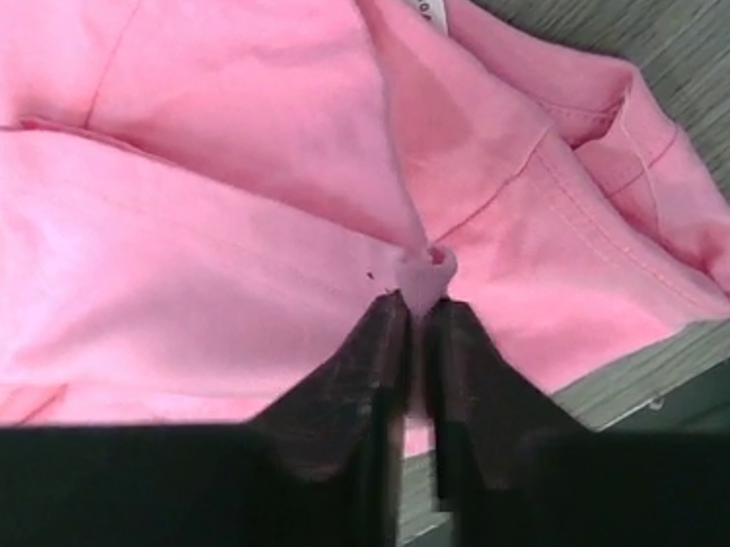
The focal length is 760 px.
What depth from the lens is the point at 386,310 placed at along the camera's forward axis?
0.434ft

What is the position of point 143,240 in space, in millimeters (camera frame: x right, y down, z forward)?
(-68, -11, 244)

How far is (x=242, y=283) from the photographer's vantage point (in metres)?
0.236

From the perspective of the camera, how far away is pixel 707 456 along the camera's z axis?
3.3 centimetres

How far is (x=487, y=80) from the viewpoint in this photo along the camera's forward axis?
0.625 ft

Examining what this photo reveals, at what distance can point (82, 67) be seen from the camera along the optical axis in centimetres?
23.2

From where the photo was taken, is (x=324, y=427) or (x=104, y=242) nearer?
(x=324, y=427)

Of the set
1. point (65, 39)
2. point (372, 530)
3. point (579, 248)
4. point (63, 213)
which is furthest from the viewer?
point (63, 213)

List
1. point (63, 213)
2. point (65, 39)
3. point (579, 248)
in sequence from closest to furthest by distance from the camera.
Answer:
point (579, 248), point (65, 39), point (63, 213)

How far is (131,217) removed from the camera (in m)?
0.243

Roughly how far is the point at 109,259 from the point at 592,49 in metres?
0.160

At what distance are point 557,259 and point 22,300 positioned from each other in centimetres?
17.5

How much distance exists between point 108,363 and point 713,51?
20.4 centimetres

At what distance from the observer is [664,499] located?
0.032m

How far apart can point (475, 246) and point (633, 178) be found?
0.049 metres

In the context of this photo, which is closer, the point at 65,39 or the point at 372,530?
the point at 372,530

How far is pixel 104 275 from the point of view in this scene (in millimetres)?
250

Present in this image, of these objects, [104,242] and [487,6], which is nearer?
[487,6]

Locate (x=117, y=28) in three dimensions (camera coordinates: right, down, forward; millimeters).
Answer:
(-72, -72, 225)

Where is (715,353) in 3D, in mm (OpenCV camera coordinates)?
(103, 24, 217)

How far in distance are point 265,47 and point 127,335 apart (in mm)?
103

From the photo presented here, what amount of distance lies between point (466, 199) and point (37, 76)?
135 millimetres

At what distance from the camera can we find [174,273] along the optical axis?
24.3cm
